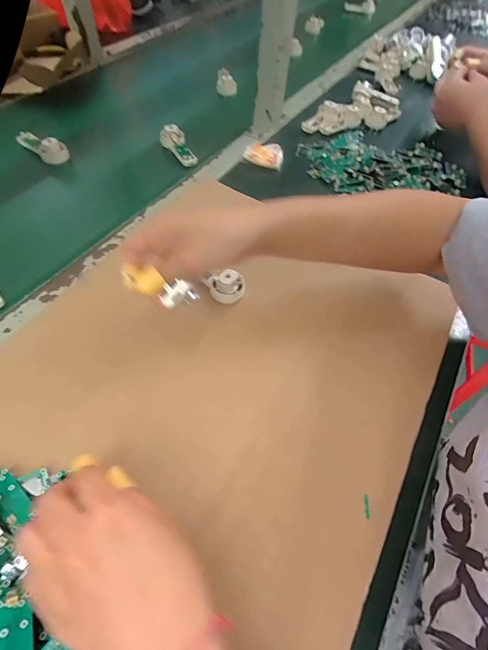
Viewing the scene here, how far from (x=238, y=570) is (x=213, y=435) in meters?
0.119

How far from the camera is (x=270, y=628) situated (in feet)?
0.834

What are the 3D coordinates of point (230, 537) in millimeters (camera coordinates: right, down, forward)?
(-13, 195, 299)

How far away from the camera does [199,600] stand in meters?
0.176

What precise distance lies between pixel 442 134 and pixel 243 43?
34.17 inches

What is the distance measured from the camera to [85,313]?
351 mm

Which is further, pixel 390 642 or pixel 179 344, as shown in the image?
pixel 179 344

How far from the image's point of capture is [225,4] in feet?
3.398

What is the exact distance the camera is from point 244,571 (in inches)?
11.08

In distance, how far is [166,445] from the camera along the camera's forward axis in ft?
1.103

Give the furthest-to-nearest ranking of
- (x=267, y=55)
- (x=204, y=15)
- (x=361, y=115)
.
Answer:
(x=204, y=15)
(x=361, y=115)
(x=267, y=55)

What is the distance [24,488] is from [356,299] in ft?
1.274

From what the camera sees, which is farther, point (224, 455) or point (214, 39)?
point (214, 39)

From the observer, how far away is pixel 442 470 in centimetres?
27.1

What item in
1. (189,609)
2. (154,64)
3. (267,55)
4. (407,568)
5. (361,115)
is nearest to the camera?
(189,609)

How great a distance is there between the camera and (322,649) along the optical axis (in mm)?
247

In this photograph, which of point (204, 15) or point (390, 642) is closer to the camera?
point (390, 642)

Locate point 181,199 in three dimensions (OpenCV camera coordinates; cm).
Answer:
(-9.2, -18.5, 48.0)

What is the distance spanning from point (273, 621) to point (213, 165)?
57.4 cm

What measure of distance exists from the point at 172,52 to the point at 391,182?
1.188 m

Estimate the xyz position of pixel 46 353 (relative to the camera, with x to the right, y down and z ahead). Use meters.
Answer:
(-0.200, 0.028, 0.331)

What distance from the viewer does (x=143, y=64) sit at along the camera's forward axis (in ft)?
3.998

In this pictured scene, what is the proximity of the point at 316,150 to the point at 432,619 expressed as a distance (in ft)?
1.956
